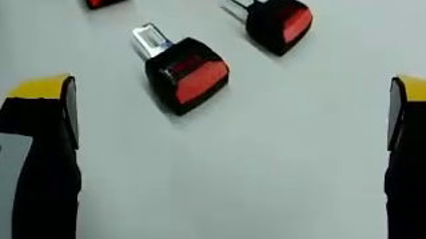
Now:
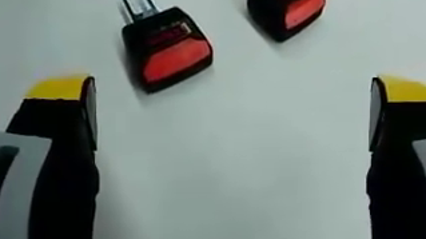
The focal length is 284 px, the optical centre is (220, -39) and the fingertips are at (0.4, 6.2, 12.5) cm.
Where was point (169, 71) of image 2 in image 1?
[195, 93]
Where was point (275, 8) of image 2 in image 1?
[272, 28]
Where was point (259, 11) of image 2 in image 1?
[258, 33]
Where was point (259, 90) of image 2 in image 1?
[273, 98]
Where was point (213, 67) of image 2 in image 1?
[229, 86]
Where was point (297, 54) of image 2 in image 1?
[297, 65]
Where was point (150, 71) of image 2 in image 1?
[179, 96]
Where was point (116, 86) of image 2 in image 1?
[147, 114]
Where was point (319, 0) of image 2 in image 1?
[308, 17]
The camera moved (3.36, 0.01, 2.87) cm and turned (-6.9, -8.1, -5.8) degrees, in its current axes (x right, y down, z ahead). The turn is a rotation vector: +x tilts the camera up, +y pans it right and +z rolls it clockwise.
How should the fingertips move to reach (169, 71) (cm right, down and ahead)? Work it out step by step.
Match in image 1: (195, 93)
Lens distortion: large, but it mostly cancels out here
Corrected for the turn = (195, 93) rotated by (6.9, 8.1, 5.8) degrees = (225, 52)
Disparity in x = 225 - 169 = 56 px
Pixels from centre = 225 - 220 = 5 px
Depth = (focal length · move right - pixels from centre · move ahead) / disparity = (284 · 3.36 - 5 · 2.87) / 56 = (954.24 - 14.35) / 56 = 939.89 / 56 = 16.8 cm
Right of the camera ≈ -3.3 cm
Down from the camera ≈ 6.9 cm
From the fingertips = (right, down, depth) - fingertips = (-3.3, 6.9, 16.8) - (0.4, 6.2, 12.5) = (-3.7, 0.7, 4.3) cm
Would the fingertips close on that exact spot? no
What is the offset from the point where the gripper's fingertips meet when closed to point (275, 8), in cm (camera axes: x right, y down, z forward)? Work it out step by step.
Match in image 1: (272, 28)
Lens distortion: small
Corrected for the turn = (272, 28) rotated by (6.9, 8.1, 5.8) degrees = (308, 1)
Disparity in x = 308 - 275 = 33 px
Pixels from centre = 308 - 220 = 88 px
Depth = (focal length · move right - pixels from centre · move ahead) / disparity = (284 · 3.36 - 88 · 2.87) / 33 = (954.24 - 252.56) / 33 = 701.68 / 33 = 21.3 cm
Right of the camera = (x - centre x) · depth / focal length = (275 - 220) · 21.3 / 284 = 4.1 cm
Down from the camera = (y - centre y) · depth / focal length = (8 - (-39)) · 21.3 / 284 = 3.5 cm
From the fingertips = (right, down, depth) - fingertips = (4.1, 3.5, 21.3) - (0.4, 6.2, 12.5) = (3.7, -2.7, 8.8) cm
Would the fingertips close on that exact spot? no
